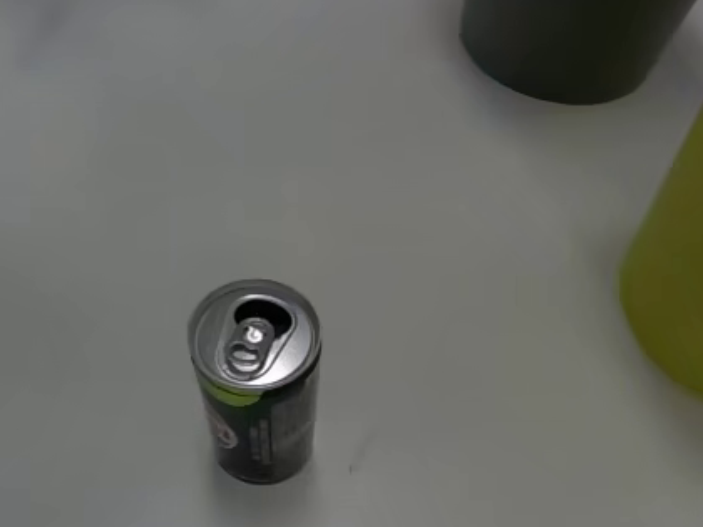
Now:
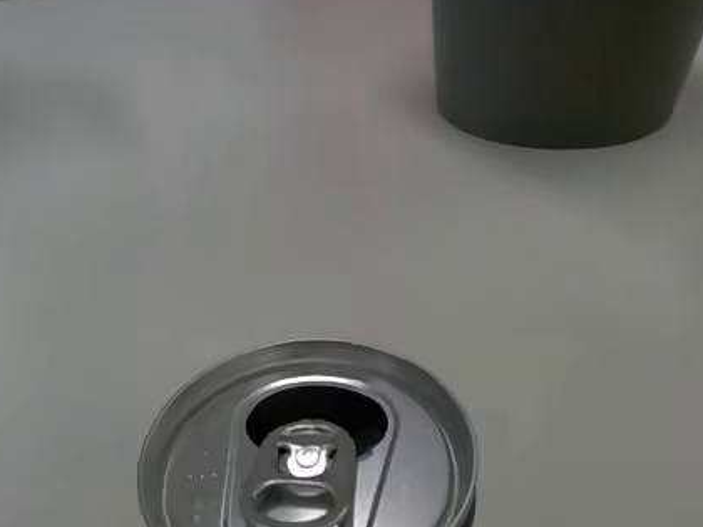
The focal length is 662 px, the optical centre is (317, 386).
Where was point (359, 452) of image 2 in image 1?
[276, 335]
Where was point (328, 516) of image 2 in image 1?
[256, 358]
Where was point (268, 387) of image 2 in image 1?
[246, 297]
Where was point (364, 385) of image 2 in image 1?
[286, 304]
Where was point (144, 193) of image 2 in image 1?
[208, 64]
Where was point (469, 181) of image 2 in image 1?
[459, 111]
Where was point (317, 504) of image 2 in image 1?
[253, 353]
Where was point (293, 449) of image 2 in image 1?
[250, 329]
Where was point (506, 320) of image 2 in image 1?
[435, 240]
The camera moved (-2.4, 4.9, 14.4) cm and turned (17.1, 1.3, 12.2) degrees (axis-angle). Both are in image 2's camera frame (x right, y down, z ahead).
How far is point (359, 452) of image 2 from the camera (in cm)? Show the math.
Same point in image 1: (276, 335)
Lens distortion: small
With the camera's turn undone = (276, 335) rotated by (-17.1, -1.3, -12.2) degrees = (271, 546)
Shift in y = 546 - 452 = 94 px
Pixels from centre = 546 - 386 = 160 px
Depth = (focal length * move down - pixels from centre * move ahead) / shift = (662 * 4.9 - 160 * 14.4) / 94 = (3243.8 - 2304) / 94 = 939.8 / 94 = 10.0 cm
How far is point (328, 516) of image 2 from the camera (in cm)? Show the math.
Same point in image 1: (256, 358)
Lens distortion: small
With the camera's turn undone = (256, 358) rotated by (-17.1, -1.3, -12.2) degrees = (255, 574)
Shift in x = 255 - 328 = -73 px
Pixels from centre = 255 - 317 = -62 px
Depth = (focal length * move right - pixels from centre * move ahead) / shift = (662 * (-2.4) - (-62) * 14.4) / (-73) = (-1588.8 - (-892.8)) / (-73) = -696 / (-73) = 9.5 cm
